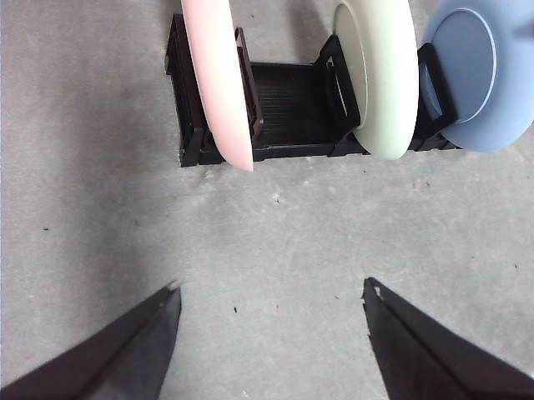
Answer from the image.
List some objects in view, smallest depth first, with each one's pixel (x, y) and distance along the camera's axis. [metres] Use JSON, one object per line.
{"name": "pink plate", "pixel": [209, 23], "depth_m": 0.233}
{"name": "blue plate", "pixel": [485, 48], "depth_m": 0.375}
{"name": "black dish rack", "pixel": [294, 110], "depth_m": 0.447}

